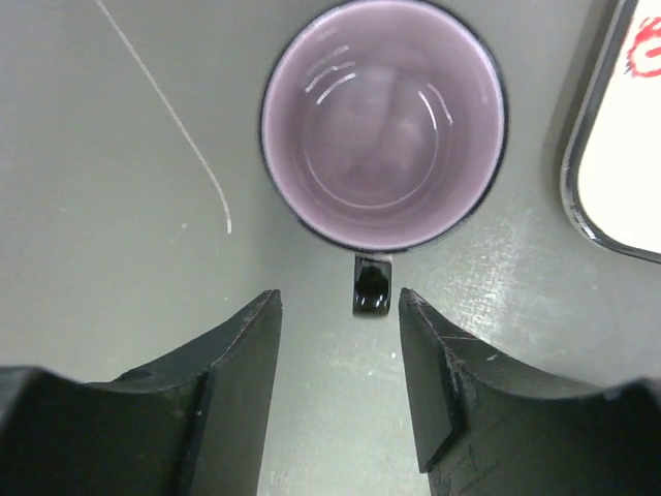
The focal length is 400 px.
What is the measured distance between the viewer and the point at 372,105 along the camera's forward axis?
0.702 ft

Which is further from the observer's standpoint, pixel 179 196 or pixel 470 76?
pixel 179 196

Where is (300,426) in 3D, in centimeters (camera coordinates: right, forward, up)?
(-2.3, 26.1, -11.5)

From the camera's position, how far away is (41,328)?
25.2 cm

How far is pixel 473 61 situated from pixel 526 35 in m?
0.10

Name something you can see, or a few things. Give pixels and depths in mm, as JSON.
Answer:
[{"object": "black mug", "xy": [382, 124], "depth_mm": 217}]

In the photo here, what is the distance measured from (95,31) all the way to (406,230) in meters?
0.20

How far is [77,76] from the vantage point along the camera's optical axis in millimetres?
220

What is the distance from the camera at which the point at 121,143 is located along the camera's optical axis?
22.6 centimetres

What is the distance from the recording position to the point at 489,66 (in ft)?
0.43

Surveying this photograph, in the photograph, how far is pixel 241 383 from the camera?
93mm

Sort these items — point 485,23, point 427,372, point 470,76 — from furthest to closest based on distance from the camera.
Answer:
point 485,23
point 470,76
point 427,372

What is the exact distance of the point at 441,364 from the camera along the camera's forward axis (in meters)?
0.08

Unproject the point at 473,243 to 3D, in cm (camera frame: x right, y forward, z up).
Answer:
(7.9, 23.2, 0.3)

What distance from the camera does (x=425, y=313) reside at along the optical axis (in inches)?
4.55

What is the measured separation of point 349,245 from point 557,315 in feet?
0.53

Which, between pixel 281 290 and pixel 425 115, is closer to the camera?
pixel 425 115

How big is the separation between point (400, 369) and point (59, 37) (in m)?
0.27
